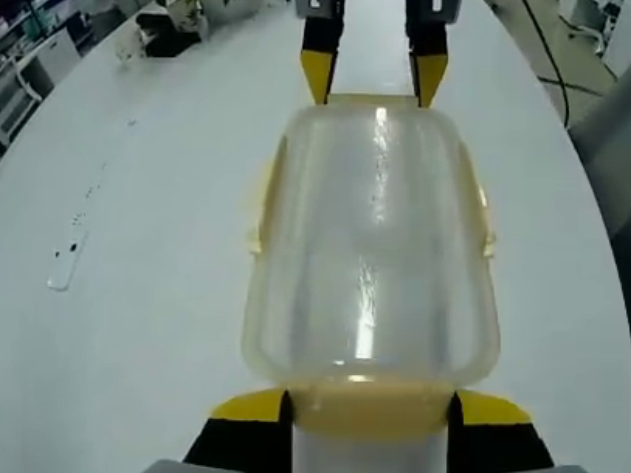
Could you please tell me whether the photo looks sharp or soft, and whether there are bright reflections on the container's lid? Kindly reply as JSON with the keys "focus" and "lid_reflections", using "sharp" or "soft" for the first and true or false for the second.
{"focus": "soft", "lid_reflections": true}
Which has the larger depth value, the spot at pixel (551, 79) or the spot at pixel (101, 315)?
The spot at pixel (551, 79).
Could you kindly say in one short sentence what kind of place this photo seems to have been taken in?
It appears to be an indoor workspace, such as a lab or an office, with furniture and equipment in the background.
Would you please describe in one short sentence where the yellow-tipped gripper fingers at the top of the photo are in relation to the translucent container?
The yellow-tipped fingers at the top are next to the far end of the translucent container.
